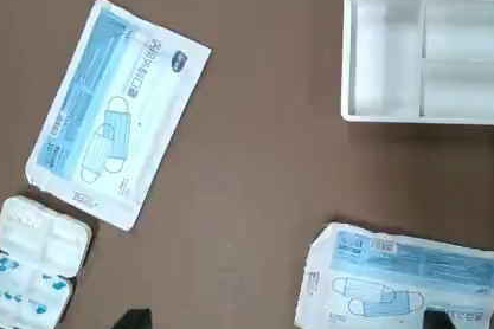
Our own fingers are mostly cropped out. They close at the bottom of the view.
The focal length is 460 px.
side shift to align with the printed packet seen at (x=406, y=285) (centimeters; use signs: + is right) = 11.4
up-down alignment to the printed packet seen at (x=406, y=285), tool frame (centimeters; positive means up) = -14.3
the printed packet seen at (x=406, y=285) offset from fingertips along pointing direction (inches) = 15.4
